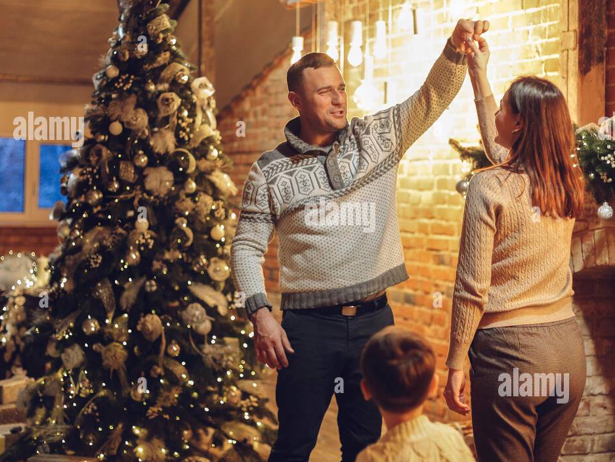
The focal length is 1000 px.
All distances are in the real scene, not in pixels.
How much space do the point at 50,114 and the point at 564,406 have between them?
9.14 meters

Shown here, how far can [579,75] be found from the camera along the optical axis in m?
4.38

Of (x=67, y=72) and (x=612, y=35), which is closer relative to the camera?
(x=612, y=35)

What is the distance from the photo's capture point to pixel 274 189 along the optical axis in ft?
9.20

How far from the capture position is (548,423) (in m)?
2.45

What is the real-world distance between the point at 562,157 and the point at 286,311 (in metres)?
0.88

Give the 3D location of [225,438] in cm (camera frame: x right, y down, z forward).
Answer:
(-38, 97, 467)

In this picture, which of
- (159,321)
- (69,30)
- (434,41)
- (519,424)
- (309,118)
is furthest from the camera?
(69,30)

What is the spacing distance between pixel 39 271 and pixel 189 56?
378 cm

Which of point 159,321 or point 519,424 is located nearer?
point 519,424

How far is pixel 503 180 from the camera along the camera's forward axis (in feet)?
7.88

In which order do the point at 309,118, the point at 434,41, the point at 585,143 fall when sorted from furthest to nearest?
the point at 434,41, the point at 585,143, the point at 309,118

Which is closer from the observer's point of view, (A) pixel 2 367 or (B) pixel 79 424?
(B) pixel 79 424

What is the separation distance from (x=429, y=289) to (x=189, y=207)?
1823 millimetres

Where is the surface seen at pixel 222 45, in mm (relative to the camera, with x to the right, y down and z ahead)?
(-823, -1788, 9693)

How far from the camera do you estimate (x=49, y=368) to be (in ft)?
15.6

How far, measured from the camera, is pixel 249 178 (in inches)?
112

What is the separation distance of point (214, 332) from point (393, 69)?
223 centimetres

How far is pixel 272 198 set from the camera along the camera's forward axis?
2.81 metres

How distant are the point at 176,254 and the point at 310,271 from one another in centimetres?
188

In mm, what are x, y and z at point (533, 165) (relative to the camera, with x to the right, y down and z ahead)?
(546, -157, 2390)

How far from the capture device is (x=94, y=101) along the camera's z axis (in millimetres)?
4705

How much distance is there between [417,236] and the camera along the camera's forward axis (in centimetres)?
592
